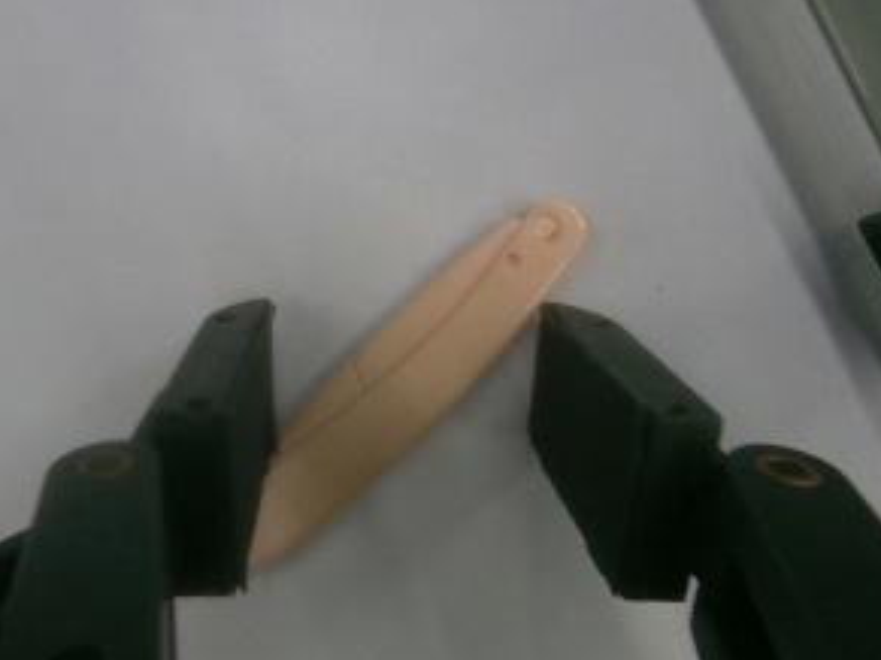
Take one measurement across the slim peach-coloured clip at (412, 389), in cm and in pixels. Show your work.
Actual size ≈ 1.7 cm
Edge pixels: (366, 343), (441, 418)
Size in pixels = sqrt((441 - 366)^2 + (418 - 343)^2) = 106 px
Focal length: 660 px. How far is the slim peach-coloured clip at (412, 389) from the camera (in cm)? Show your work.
Depth = focal length * actual size / size in pixels = 660 * 1.7 / 106 = 10.6 cm
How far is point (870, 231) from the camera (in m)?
0.102
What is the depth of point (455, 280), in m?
0.107
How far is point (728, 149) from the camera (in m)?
0.109
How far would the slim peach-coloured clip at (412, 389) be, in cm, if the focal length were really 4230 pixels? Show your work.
Depth = focal length * actual size / size in pixels = 4230 * 1.7 / 106 = 67.8 cm
